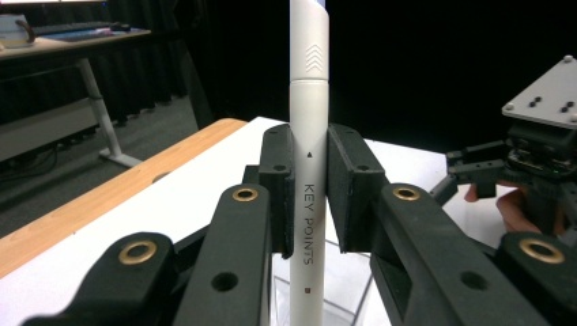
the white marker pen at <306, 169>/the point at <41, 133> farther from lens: the point at <41, 133>
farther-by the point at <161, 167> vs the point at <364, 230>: 428 mm
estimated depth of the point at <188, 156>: 542 mm
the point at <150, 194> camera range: 420 mm
